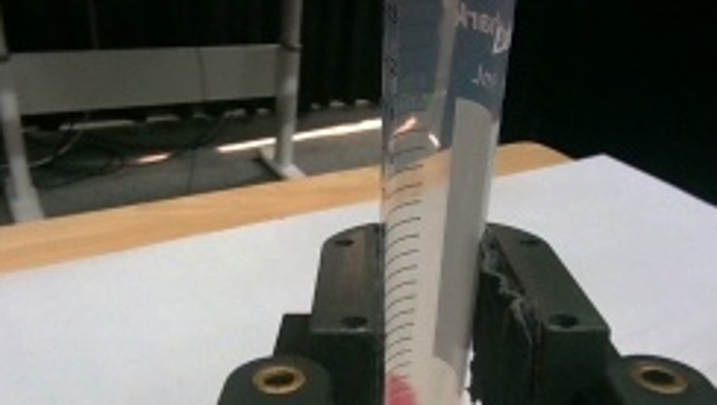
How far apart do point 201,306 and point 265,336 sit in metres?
0.05

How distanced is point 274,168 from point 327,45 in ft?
2.20

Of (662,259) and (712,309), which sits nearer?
(712,309)

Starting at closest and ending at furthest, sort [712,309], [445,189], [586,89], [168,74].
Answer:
[445,189] → [712,309] → [586,89] → [168,74]

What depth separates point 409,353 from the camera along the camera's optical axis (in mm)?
90

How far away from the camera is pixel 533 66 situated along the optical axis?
150.3cm

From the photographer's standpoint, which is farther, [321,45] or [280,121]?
[321,45]

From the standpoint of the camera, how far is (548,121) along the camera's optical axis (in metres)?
1.48

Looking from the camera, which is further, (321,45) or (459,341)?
(321,45)

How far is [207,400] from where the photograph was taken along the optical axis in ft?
1.02

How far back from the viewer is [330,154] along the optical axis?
221.1 centimetres

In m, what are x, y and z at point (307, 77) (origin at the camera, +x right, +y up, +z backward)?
(-0.194, 0.466, -2.471)

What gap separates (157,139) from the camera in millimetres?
2138

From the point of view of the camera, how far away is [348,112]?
102.06 inches

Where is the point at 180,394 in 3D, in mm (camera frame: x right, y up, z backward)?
(-89, -96, -313)

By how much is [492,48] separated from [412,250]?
2.6cm

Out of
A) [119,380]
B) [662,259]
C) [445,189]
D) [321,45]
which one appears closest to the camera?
[445,189]

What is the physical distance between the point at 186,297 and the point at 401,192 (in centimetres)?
33.2

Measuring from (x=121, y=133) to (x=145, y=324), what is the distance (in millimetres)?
1927

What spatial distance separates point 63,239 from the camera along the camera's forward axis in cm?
45.9

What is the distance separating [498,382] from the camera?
0.272ft

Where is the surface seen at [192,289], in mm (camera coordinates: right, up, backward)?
(-103, -54, -395)

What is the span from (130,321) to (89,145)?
183.8 centimetres
